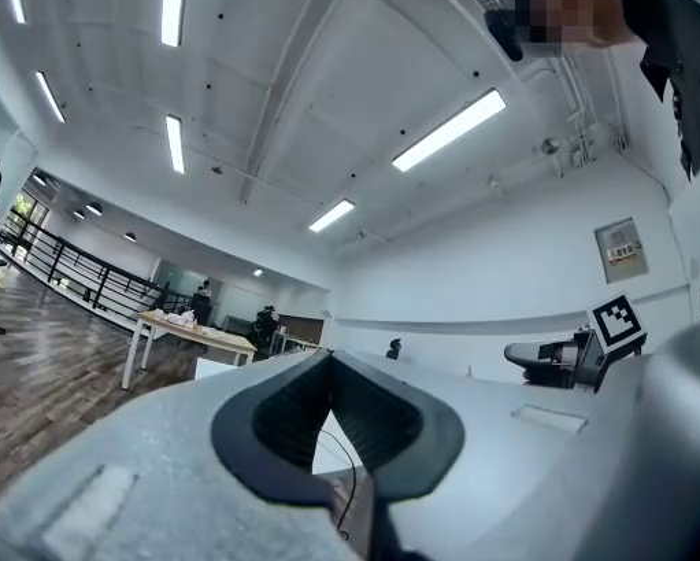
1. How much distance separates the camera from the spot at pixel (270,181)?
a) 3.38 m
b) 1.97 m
a)
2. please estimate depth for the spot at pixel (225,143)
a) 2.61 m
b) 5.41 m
a)
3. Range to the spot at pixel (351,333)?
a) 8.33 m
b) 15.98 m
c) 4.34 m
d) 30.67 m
c)
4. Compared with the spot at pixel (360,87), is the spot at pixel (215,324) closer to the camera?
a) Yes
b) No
b)
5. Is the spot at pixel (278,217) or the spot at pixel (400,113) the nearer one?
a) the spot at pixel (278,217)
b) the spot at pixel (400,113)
b)
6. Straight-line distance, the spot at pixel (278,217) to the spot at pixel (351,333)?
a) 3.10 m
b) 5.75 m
a)
